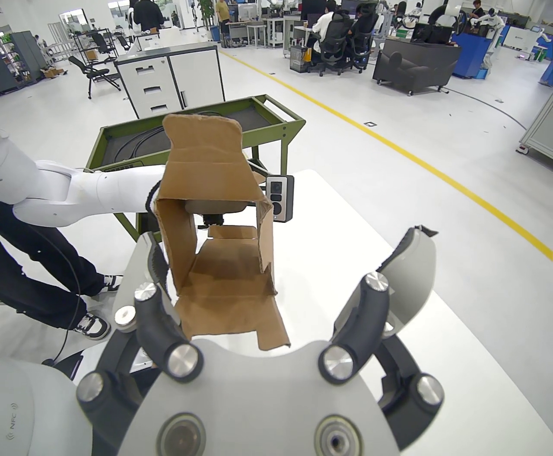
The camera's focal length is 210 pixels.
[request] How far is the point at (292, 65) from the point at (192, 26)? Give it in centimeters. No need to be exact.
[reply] about 311 cm
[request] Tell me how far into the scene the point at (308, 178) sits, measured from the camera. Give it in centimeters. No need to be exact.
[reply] about 78 cm
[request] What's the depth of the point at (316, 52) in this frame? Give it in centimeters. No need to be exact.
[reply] about 374 cm
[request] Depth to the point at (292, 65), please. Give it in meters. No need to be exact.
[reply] about 4.12 m
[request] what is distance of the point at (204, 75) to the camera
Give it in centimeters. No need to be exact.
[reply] about 162 cm
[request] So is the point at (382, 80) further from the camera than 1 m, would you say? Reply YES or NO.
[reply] YES
